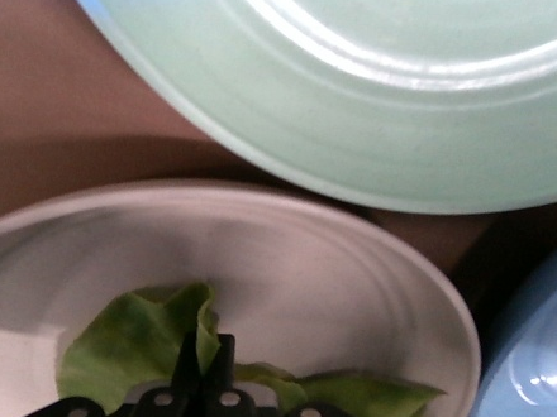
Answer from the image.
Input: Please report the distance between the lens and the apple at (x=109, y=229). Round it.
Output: The camera can't see the apple from here.
